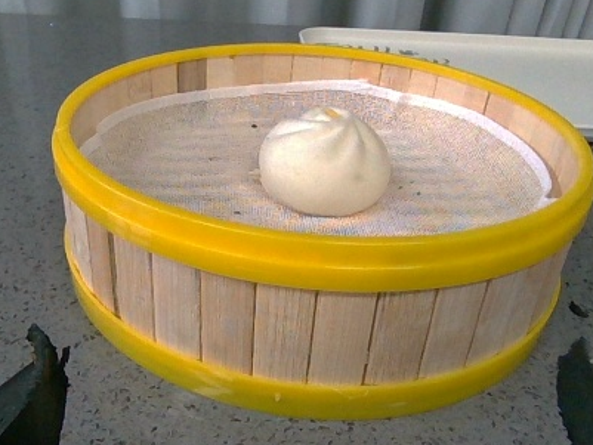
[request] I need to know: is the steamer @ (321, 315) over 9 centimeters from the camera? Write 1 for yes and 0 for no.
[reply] 1
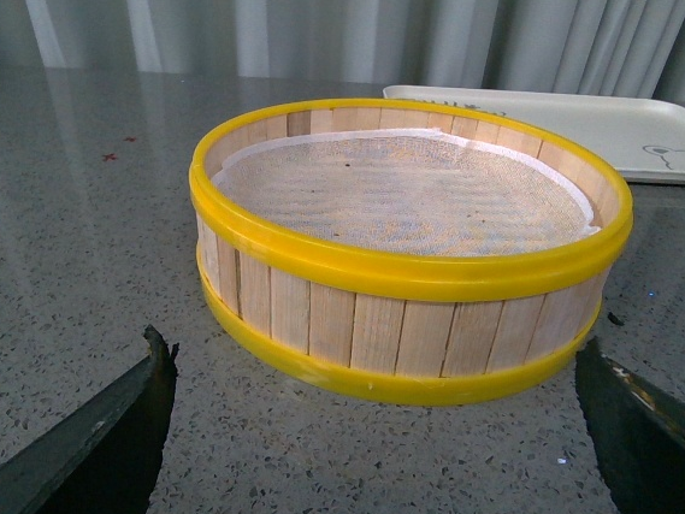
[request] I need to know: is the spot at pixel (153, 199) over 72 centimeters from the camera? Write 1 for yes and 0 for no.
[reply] 0
